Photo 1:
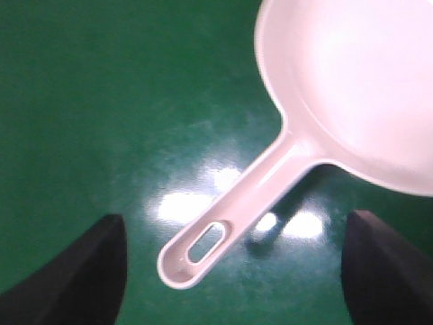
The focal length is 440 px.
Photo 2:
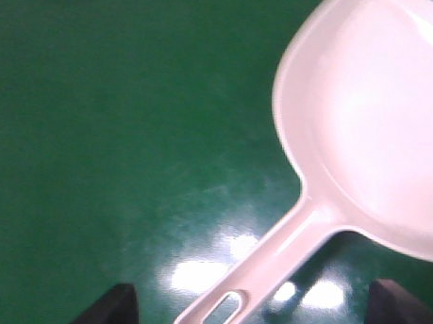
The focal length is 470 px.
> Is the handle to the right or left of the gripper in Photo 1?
Right
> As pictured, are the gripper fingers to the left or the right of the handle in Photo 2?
Left
